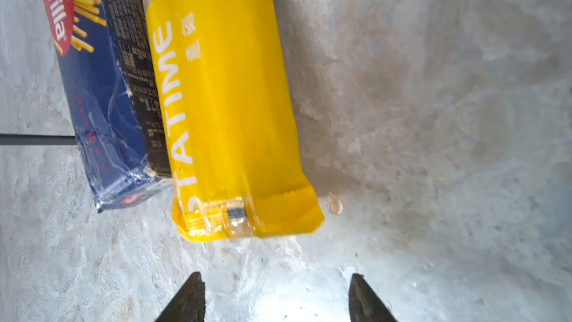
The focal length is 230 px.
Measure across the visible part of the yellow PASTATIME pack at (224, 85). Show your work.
Physical size ≈ 6.8 cm
Endpoints: (158, 94), (286, 77)
Size in the image = √((286 - 158)² + (94 - 77)²) = 129 px
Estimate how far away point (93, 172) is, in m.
0.145
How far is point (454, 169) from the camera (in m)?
0.103
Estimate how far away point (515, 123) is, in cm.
9.3
